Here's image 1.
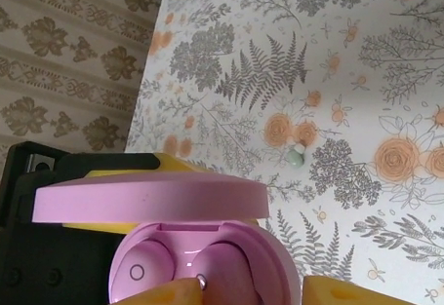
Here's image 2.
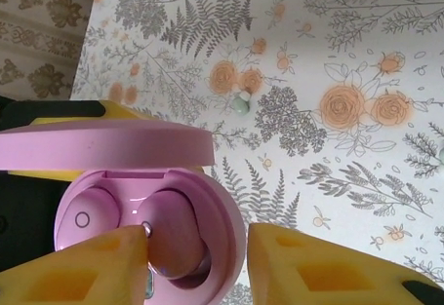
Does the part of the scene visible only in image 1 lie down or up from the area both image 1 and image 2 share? up
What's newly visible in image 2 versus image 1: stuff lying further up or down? down
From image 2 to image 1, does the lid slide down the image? yes
